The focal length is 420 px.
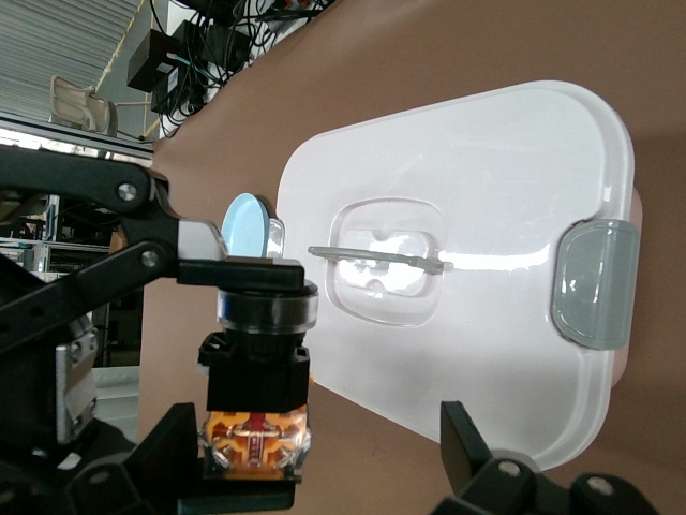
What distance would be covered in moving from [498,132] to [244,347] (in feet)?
0.67

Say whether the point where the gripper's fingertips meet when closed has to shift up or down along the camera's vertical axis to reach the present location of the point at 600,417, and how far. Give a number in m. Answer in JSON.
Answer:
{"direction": "down", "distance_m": 0.022}

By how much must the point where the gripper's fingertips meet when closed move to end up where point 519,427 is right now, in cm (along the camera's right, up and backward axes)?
(11.0, -3.7, -7.3)

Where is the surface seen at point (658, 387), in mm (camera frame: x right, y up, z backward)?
(238, -98, -313)

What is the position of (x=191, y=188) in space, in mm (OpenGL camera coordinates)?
(-403, 185, -1081)

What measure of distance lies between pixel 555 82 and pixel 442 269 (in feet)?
0.43

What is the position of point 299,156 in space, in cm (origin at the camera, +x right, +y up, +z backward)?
(-4.7, 10.4, -42.1)

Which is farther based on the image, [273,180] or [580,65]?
[273,180]

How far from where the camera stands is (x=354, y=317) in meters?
0.35

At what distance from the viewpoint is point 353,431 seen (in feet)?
1.83

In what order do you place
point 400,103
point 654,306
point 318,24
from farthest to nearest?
point 318,24, point 400,103, point 654,306

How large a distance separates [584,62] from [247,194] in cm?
59.0

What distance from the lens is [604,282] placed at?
207 millimetres

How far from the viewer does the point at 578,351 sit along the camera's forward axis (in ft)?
0.71

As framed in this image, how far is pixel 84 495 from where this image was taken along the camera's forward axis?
0.10 m

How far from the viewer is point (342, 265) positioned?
0.36 m

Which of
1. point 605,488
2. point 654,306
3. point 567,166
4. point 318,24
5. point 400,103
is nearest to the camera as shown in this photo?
point 605,488

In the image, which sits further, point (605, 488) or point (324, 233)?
point (324, 233)

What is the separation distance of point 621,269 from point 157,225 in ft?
0.72

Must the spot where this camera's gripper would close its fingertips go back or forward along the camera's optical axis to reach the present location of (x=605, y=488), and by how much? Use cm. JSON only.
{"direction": "back", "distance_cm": 7.1}

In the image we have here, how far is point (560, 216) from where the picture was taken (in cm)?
22.8

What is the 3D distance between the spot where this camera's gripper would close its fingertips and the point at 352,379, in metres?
0.19

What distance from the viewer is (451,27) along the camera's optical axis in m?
0.48

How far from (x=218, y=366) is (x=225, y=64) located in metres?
0.94

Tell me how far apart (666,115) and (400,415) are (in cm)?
31.1

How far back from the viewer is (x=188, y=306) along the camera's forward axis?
3.401ft

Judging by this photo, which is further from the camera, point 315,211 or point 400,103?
point 400,103
